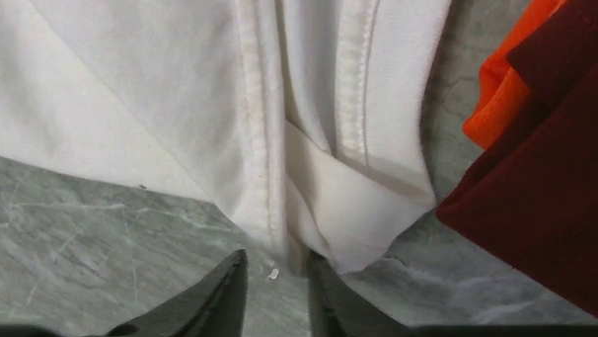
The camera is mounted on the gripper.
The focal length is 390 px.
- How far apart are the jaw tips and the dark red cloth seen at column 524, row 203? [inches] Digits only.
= 3.5
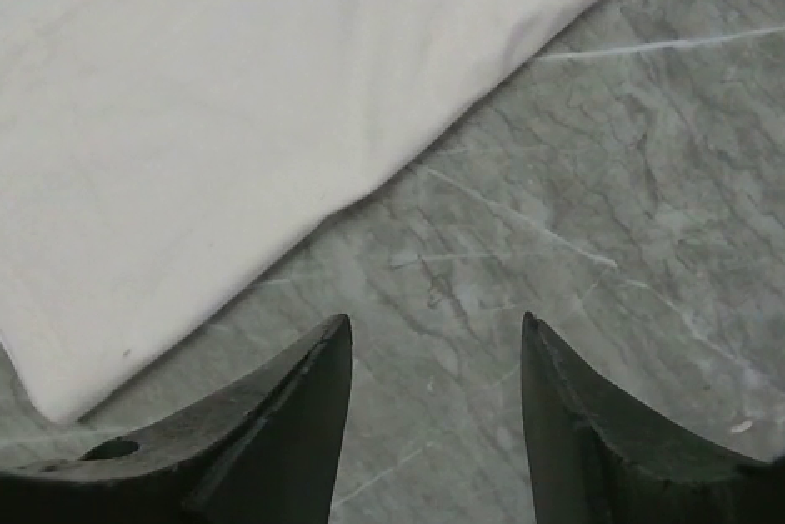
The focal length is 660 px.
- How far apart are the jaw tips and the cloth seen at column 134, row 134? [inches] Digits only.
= 6.9
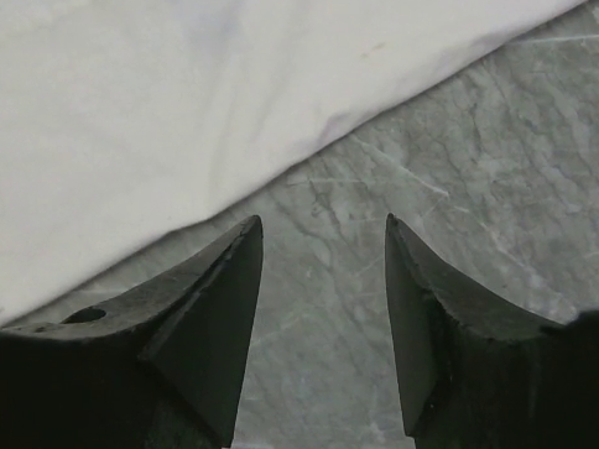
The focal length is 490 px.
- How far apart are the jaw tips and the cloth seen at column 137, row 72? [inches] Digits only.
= 6.3
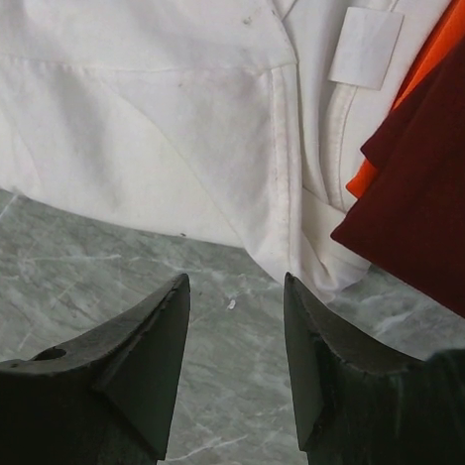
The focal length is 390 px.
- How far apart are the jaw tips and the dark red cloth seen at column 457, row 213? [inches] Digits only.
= 3.3
